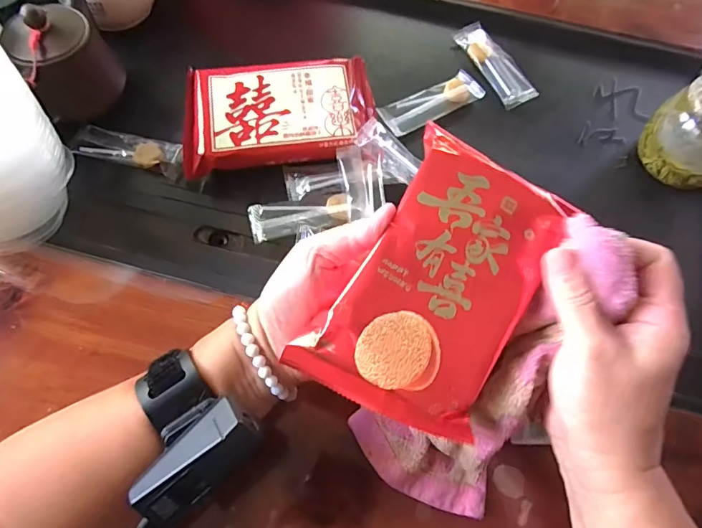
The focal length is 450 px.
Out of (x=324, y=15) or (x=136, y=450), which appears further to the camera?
(x=324, y=15)

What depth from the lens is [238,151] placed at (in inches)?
15.81

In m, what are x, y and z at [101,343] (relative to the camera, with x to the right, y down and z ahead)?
(-0.188, 0.060, 0.342)

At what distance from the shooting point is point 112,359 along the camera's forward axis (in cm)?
34.1

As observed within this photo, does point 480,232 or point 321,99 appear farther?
point 321,99

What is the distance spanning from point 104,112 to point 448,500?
0.449 meters

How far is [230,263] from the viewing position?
39.6cm

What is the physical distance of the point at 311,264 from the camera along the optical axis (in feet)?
0.870

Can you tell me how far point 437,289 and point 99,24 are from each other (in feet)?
1.428

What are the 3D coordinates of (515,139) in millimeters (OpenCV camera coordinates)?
(166, -125, 459)

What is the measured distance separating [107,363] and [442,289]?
25.5cm

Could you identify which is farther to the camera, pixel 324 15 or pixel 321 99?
pixel 324 15

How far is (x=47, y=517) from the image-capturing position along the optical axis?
22.9cm

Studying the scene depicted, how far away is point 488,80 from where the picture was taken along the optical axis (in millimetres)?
475

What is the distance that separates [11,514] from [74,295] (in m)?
0.169

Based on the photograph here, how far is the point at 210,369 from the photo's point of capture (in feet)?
0.886

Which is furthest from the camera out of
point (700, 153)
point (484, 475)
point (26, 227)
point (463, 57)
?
point (463, 57)

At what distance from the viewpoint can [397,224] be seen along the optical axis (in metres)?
0.258

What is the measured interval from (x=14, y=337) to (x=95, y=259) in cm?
8.1

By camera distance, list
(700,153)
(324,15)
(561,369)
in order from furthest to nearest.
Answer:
(324,15) → (700,153) → (561,369)

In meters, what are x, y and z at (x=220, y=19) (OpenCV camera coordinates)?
(-0.149, -0.280, 0.520)

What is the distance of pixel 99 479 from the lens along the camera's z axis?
9.50 inches

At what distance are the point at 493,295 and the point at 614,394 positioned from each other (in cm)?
7.6
